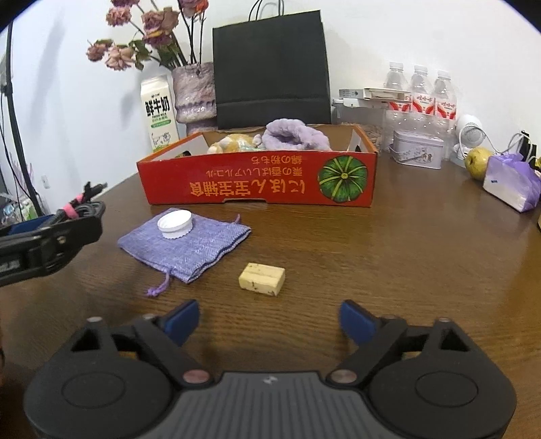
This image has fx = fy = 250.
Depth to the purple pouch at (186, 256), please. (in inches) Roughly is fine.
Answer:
Around 9 inches.
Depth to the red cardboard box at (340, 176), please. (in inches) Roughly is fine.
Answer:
Around 11 inches.
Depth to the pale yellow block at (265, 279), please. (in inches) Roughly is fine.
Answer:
Around 7 inches.
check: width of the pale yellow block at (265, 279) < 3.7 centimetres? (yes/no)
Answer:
yes
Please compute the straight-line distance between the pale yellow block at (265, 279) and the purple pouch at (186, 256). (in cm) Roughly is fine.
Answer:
Somewhere around 9 centimetres.
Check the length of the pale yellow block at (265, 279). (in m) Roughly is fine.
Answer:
I'd guess 0.03 metres.
